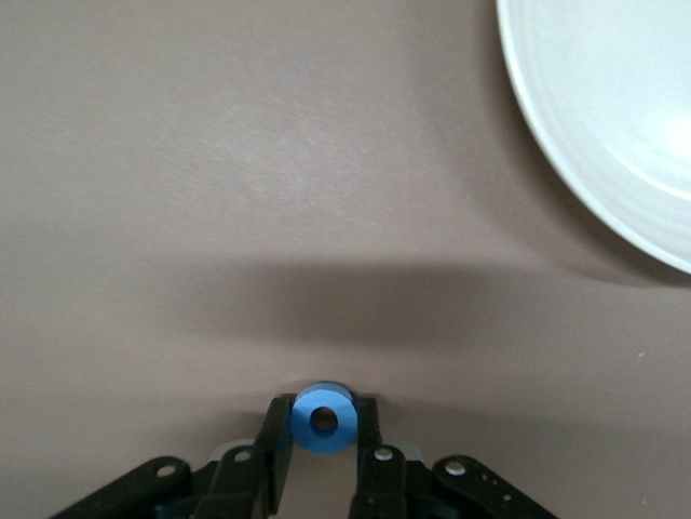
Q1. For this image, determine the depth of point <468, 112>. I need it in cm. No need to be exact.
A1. 15 cm from the camera.

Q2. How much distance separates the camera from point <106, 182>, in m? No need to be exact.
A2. 0.16 m or so.

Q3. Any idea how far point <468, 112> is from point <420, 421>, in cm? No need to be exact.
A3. I get 12 cm.

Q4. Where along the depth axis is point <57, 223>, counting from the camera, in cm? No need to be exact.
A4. Maybe 16 cm.

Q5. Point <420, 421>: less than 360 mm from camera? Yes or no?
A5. Yes.

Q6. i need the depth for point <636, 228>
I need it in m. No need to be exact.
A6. 0.13 m or so.

